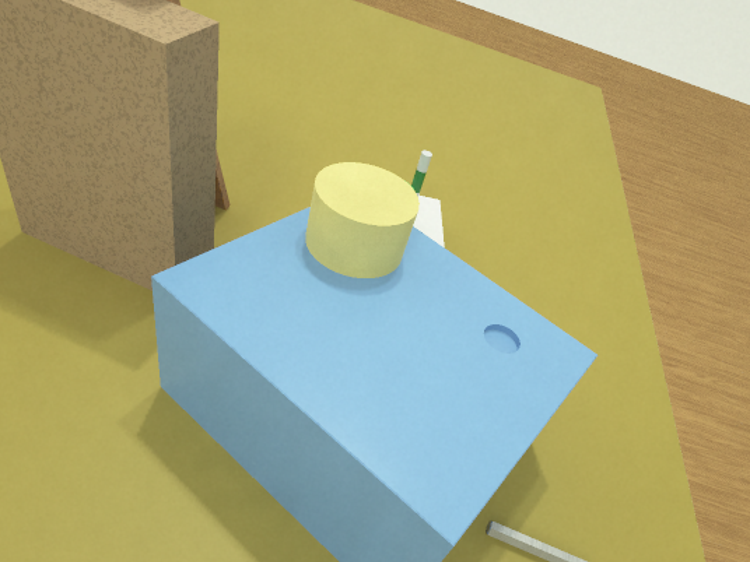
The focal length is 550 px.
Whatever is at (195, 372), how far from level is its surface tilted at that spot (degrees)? 90
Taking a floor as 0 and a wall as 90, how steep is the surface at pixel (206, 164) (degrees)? 90
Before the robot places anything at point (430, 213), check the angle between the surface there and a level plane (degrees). 0
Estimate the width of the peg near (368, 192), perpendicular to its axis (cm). 4.7
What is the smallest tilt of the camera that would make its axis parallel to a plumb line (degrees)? 50
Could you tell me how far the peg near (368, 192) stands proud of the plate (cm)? 3.0
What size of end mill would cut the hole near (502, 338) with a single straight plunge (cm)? 1.7
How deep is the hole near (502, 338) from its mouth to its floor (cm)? 0.4
